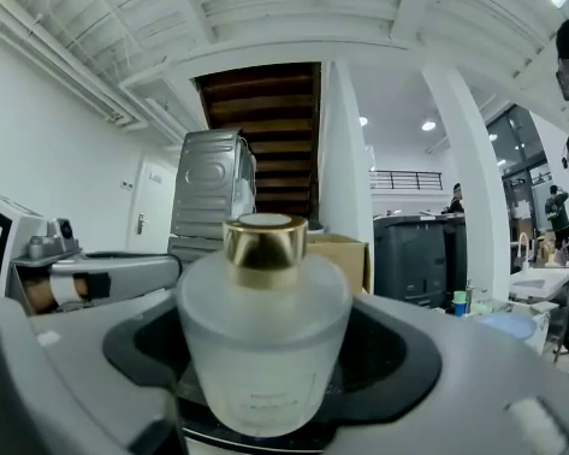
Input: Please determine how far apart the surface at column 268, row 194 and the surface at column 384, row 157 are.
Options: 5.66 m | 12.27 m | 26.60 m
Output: 5.66 m
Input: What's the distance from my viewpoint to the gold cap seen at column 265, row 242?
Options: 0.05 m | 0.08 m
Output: 0.08 m
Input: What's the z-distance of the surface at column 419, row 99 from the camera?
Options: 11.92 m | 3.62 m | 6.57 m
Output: 3.62 m
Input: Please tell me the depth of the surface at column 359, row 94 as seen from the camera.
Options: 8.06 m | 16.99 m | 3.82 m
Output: 3.82 m
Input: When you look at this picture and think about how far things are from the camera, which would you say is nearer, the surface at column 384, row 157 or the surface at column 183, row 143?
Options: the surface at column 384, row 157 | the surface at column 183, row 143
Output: the surface at column 183, row 143
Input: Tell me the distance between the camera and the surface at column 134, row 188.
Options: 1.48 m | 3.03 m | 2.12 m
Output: 2.12 m
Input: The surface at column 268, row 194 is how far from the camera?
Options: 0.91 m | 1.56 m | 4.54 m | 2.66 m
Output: 2.66 m
